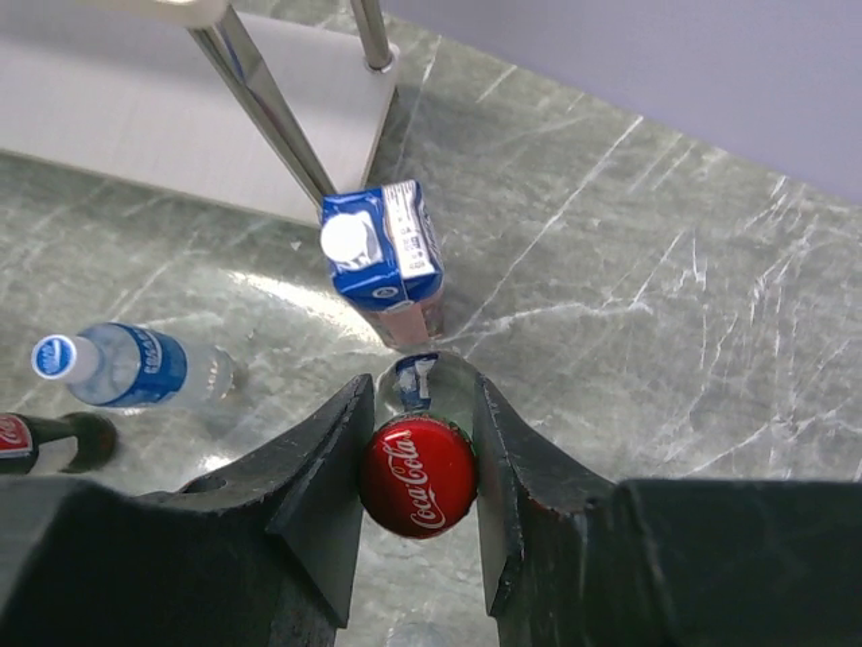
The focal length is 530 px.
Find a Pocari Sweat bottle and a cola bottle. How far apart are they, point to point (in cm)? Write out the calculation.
Pocari Sweat bottle: pixel (112, 364), depth ≈ 37.0 cm
Cola bottle: pixel (76, 444), depth ≈ 48.1 cm
Difference in the image plane ≈ 13.2 cm
Depth difference = 48.1 - 37.0 = 11.1 cm
Distance = sqrt(difference in the image plane^2 + depth difference^2) = sqrt(13.2^2 + 11.1^2) = 17.2 cm
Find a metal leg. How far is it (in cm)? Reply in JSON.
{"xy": [372, 37], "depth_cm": 48.0}
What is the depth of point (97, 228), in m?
0.58
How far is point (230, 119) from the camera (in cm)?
52.0
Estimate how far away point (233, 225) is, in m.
0.57
